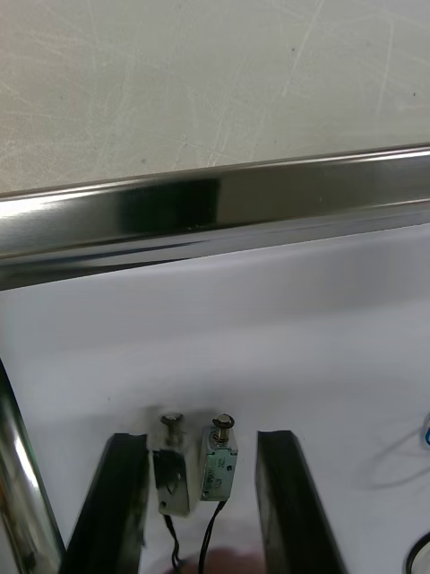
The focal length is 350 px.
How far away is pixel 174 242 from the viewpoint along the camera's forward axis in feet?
0.241

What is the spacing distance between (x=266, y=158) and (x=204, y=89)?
24 millimetres

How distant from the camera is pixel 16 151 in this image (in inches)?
3.55

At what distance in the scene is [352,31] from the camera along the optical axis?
0.092 m

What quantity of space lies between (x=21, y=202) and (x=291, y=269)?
7.4 centimetres

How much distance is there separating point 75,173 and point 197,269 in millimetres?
42

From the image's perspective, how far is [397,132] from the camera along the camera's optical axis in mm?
100

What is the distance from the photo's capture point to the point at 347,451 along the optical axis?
0.127 metres

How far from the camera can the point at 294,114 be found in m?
0.096

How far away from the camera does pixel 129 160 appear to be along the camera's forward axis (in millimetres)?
94

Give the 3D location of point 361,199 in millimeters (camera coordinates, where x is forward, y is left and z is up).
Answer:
(73, -33, 17)

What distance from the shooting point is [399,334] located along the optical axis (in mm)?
117

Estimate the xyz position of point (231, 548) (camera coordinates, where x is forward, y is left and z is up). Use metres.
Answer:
(0.133, -0.010, -0.103)

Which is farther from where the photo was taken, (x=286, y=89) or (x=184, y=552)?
(x=184, y=552)

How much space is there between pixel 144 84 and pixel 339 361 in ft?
0.333

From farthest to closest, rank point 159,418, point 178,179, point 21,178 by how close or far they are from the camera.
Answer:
1. point 159,418
2. point 21,178
3. point 178,179

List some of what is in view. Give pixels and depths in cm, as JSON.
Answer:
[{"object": "metal tray", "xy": [225, 201], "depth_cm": 7.0}, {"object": "white liner", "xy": [296, 341], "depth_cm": 11.3}]

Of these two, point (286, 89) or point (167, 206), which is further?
point (286, 89)
